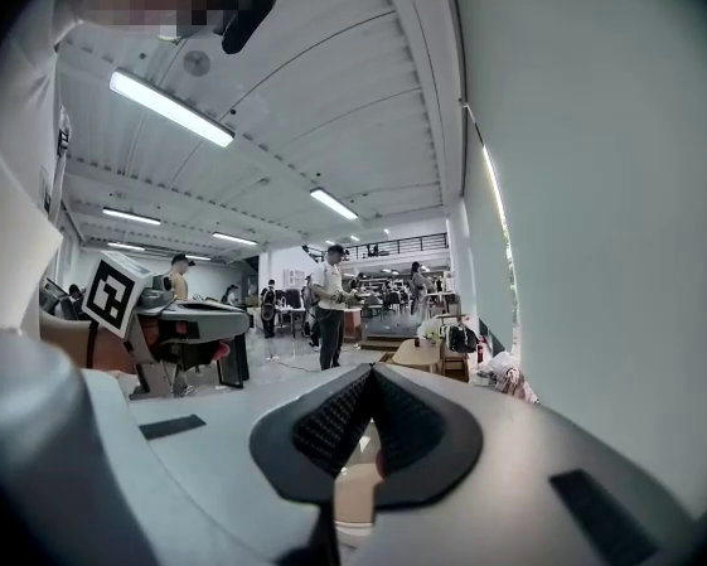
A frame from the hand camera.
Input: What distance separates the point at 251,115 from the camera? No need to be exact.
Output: 1.4 m or so.
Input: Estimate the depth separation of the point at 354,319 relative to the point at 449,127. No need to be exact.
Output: The point at 354,319 is 3.1 m farther back.
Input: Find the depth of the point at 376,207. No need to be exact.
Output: Estimated at 3.8 m.
